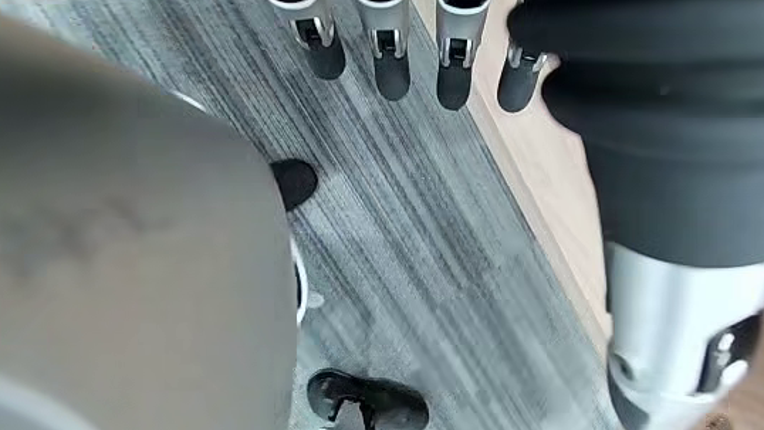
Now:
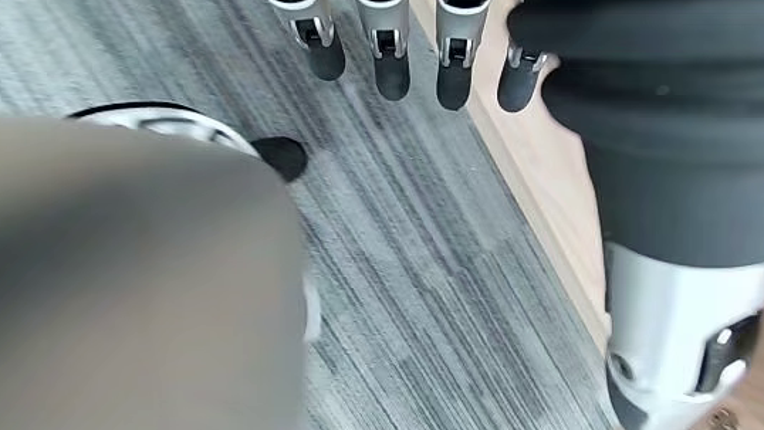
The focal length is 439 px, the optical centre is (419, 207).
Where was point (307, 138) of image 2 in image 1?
[321, 161]
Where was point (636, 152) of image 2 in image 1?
on the gripper
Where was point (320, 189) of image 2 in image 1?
[334, 211]
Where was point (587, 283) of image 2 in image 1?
[592, 298]
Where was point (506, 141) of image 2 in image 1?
[517, 163]
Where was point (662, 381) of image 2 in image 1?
on the gripper
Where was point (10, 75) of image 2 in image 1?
hidden
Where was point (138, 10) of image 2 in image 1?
[152, 36]
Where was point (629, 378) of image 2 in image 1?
on the gripper
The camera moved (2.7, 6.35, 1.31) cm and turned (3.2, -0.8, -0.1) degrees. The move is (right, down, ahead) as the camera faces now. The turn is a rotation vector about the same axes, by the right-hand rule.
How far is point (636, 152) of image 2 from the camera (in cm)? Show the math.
In image 1: it moves with the camera, so can't triangulate
Depth ≈ 5.4 cm
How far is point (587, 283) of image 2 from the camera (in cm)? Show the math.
In image 1: (592, 298)
Lens distortion: small
Without the rotation = (592, 298) rotated by (-3.2, 0.8, 0.1) degrees = (601, 325)
Parallax in y = 325 - 283 = 42 px
Pixels from centre = 325 - 207 = 118 px
Depth = (focal length × move down - pixels from centre × move ahead) / parallax = (439 × 6.35 - 118 × 1.31) / 42 = (2787.65 - 154.58) / 42 = 2633.07 / 42 = 62.7 cm
